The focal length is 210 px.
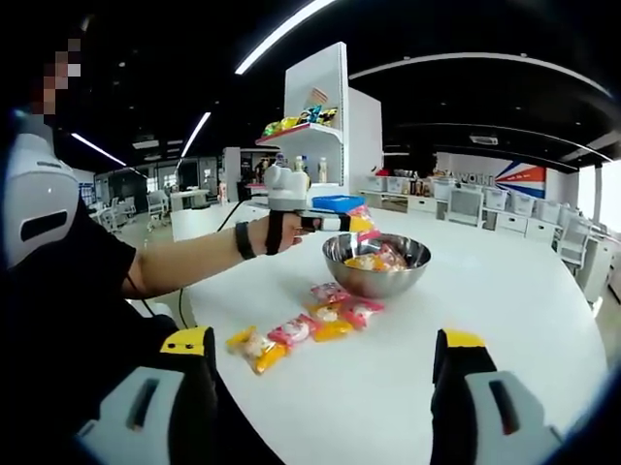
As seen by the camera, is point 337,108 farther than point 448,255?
Yes

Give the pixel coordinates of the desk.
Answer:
[524,291]

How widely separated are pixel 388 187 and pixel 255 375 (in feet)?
9.419

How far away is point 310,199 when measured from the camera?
46.86 inches

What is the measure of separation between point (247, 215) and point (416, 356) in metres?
1.009

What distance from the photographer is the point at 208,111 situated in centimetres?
351.1

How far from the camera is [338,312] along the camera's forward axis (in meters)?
0.295

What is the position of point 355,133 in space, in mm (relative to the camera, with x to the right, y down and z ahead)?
(571, -1605, 2966)

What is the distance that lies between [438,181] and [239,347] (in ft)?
8.157

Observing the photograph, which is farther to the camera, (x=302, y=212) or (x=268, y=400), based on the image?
(x=302, y=212)

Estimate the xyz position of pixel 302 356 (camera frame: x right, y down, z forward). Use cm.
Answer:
(-2.3, 15.8, 22.9)

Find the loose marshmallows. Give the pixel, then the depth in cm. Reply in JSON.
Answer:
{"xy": [310, 324], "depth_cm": 27.0}

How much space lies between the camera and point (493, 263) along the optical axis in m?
0.445

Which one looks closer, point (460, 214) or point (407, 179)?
point (460, 214)

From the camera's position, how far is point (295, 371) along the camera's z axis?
203mm

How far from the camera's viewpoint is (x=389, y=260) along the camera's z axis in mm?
386

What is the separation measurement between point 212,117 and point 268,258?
5.269m

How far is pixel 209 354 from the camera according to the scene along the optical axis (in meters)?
0.076

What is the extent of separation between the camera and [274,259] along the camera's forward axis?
0.539 m
